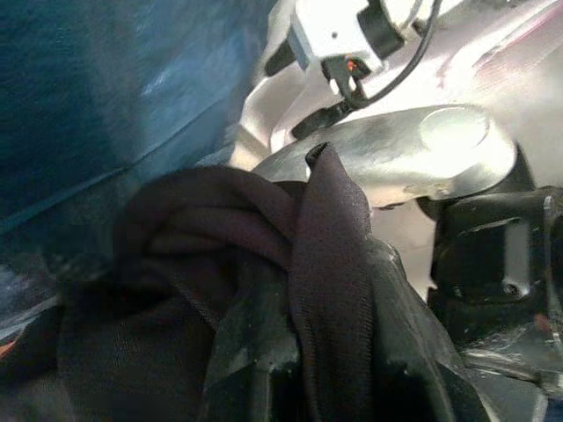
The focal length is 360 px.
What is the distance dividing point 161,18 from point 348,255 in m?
0.241

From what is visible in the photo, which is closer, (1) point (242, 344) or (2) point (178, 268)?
(1) point (242, 344)

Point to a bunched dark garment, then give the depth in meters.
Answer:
(230, 227), 0.082 meters

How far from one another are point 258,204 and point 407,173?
9.47 inches

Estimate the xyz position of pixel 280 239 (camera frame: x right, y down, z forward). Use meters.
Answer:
(-0.001, 0.006, 0.073)

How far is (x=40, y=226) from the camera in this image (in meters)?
0.285

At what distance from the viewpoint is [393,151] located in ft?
0.977

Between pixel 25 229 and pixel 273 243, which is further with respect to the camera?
pixel 25 229

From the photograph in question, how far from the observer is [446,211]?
27.3 centimetres

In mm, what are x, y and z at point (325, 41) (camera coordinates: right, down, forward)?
(32, -131, 279)

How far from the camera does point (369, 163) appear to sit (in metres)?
0.310

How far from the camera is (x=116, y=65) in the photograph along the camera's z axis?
0.229 m

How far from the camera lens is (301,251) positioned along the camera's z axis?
67mm

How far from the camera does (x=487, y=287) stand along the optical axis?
6.40 inches

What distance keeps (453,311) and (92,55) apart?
24.0 centimetres

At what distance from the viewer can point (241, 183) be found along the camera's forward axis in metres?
0.086

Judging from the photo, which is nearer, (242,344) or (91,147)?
(242,344)

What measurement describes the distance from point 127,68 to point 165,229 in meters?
0.187
